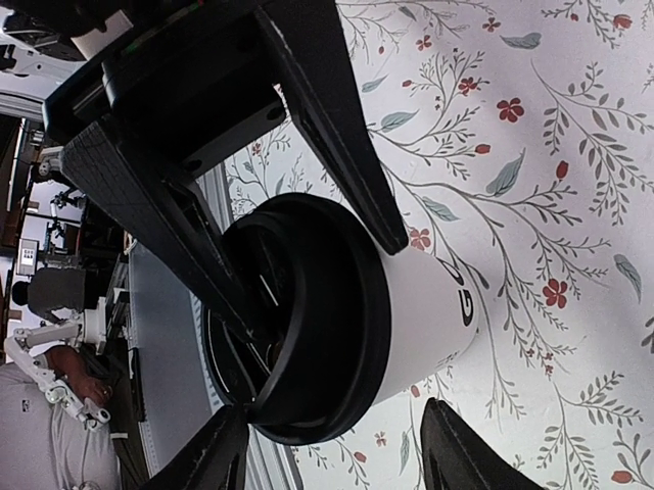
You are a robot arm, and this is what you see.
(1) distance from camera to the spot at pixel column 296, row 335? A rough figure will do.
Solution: 84 mm
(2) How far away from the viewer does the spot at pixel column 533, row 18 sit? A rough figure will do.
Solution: 160 mm
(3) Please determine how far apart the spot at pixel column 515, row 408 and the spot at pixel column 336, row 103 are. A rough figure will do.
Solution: 166 mm
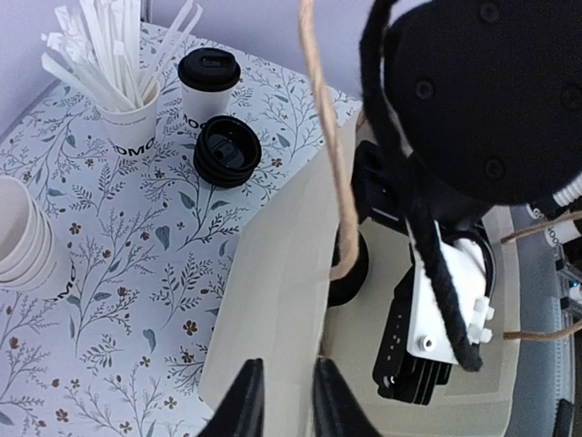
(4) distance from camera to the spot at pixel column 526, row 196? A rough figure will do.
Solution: 63 mm
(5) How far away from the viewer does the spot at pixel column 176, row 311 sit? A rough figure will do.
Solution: 337 mm
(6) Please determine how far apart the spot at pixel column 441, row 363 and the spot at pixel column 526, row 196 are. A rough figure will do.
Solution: 96 mm
